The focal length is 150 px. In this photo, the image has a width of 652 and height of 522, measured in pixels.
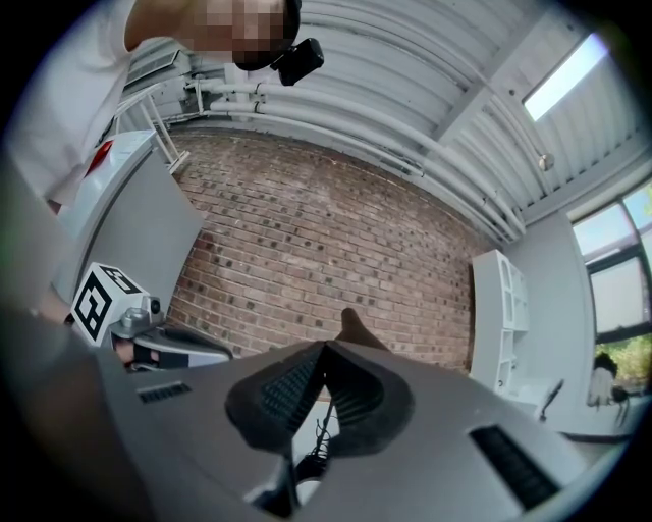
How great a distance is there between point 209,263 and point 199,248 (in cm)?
12.3

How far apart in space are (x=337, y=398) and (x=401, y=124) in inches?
58.48

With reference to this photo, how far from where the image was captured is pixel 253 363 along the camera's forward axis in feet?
0.227

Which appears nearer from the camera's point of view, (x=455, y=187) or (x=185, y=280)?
(x=185, y=280)

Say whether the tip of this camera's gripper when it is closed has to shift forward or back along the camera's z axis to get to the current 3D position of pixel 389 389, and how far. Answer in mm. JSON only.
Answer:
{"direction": "back", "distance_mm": 58}

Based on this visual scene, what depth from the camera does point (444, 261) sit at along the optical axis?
3.740 ft

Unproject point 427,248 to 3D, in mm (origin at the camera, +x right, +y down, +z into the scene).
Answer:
(811, -100, 1124)

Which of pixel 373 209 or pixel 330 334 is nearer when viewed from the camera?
pixel 330 334

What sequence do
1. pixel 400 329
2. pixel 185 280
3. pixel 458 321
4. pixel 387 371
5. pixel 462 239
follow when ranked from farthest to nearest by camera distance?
1. pixel 462 239
2. pixel 458 321
3. pixel 400 329
4. pixel 185 280
5. pixel 387 371

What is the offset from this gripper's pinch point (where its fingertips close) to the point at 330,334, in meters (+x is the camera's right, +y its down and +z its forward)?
(0.023, 0.339, 0.658)

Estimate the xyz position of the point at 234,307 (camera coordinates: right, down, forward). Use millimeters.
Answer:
(-470, 238, 694)

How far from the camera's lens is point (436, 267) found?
109.2 centimetres

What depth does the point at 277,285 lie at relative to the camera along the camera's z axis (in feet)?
2.551

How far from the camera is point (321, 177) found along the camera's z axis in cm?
107.2

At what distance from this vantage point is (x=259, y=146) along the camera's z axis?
1064 mm

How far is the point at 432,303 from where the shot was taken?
981mm

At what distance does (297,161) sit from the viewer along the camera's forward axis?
3.548ft

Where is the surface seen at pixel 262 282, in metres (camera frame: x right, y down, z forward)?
(-0.340, 0.117, 0.763)

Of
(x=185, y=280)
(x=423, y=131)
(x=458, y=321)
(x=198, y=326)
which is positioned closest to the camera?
(x=198, y=326)

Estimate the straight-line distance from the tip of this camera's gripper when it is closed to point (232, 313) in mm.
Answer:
774

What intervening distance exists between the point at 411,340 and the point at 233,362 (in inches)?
42.93

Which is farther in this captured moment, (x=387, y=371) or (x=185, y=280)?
(x=185, y=280)

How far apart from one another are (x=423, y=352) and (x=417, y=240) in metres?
0.830

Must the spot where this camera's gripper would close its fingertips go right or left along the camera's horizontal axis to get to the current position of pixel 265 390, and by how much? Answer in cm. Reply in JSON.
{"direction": "left", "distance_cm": 1.8}

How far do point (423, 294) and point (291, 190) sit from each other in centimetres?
117.0

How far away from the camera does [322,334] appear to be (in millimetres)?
755

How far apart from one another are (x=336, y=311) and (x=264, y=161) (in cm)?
118.2
